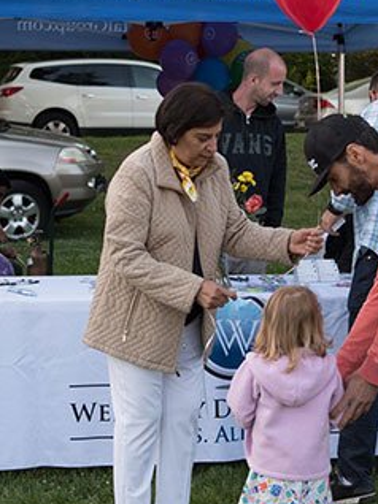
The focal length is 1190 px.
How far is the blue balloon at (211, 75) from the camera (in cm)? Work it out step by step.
Edge pixels: (196, 67), (229, 82)
Physical span ≈ 24.5 cm
Apparent span = sqrt((229 - 196)^2 + (82 - 67)^2) = 36 px
Depth = focal length * physical span / apparent span = 1190 * 24.5 / 36 = 809.9 cm
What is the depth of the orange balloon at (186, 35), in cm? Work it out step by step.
Edge pixels: (169, 34), (201, 34)
Physical span ≈ 21.9 cm
Apparent span = 201 - 169 = 32 px
Depth = focal length * physical span / apparent span = 1190 * 21.9 / 32 = 814.4 cm
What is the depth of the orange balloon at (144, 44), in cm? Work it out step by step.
Edge pixels: (125, 38), (168, 38)
Physical span ≈ 29.5 cm
Apparent span = 168 - 125 = 43 px
Depth = focal length * physical span / apparent span = 1190 * 29.5 / 43 = 816.4 cm
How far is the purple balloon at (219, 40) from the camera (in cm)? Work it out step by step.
Edge pixels: (200, 39), (239, 39)
Physical span ≈ 25.6 cm
Apparent span = 239 - 200 = 39 px
Depth = focal length * physical span / apparent span = 1190 * 25.6 / 39 = 781.1 cm
